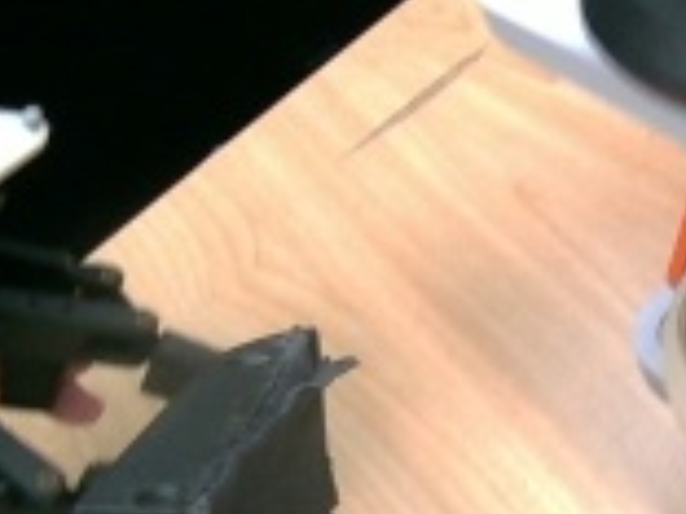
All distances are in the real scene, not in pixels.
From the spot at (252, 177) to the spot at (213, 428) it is 42.7 centimeters.
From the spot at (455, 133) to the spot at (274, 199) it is 9.5 centimeters.
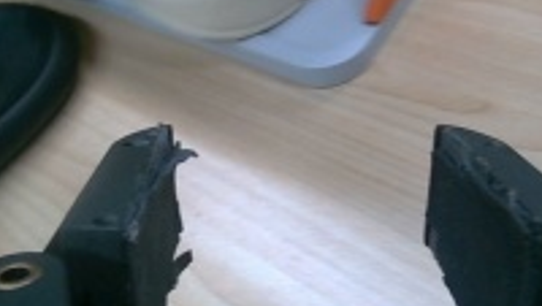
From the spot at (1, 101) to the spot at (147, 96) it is 6.4 centimeters.
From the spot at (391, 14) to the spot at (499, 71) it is 4.9 centimeters.
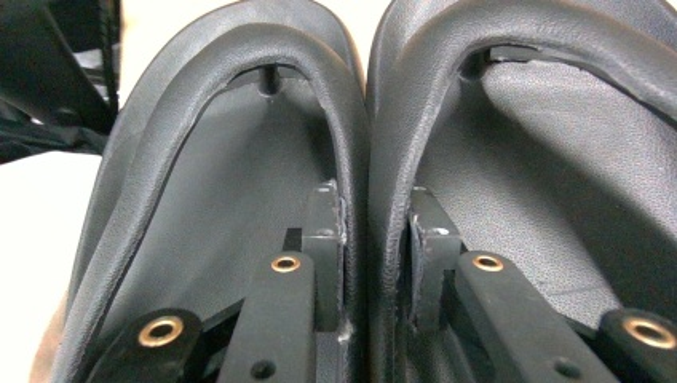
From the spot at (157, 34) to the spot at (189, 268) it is 23.6 centimeters.
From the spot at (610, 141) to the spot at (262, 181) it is 14.9 centimeters.
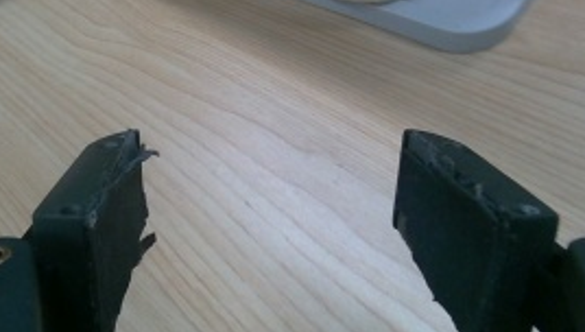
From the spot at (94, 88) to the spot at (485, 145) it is 19.3 centimeters.
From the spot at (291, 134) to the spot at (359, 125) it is 2.9 centimeters.
